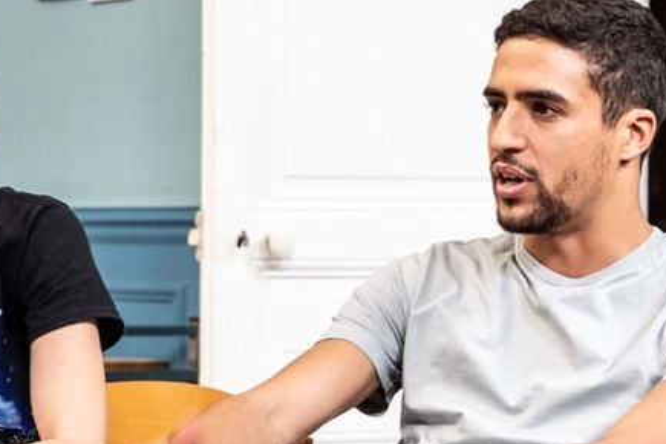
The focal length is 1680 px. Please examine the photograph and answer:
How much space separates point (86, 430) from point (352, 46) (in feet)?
5.37

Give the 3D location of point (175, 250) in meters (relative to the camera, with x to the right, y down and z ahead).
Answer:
(-0.38, 0.07, 4.04)

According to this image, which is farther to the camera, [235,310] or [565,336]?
[235,310]

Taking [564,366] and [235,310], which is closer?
[564,366]

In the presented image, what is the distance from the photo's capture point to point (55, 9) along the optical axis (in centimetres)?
429

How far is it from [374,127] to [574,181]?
4.48 feet

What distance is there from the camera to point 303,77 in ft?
10.7

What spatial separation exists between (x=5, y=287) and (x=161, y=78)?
2139 millimetres

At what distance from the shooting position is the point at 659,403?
1.72 meters

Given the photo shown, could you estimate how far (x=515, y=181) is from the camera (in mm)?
1996

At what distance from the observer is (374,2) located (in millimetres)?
3318

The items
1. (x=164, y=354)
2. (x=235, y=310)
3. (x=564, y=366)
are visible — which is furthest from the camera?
(x=164, y=354)

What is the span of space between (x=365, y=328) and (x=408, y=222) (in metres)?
1.29

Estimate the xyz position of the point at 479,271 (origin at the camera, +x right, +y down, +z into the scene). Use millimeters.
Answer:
(175, 60, 2034)

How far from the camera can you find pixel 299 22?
3.26 m

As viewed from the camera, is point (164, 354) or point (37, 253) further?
point (164, 354)

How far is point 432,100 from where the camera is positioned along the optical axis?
132 inches

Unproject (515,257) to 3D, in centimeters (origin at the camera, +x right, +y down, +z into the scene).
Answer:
(22, 4, 204)

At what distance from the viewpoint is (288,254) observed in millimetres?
3186

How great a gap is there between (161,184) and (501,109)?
2110 millimetres

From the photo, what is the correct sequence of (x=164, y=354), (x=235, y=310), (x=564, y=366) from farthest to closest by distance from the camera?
(x=164, y=354) > (x=235, y=310) > (x=564, y=366)

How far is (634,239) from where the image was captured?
200 cm

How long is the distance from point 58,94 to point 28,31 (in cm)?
20
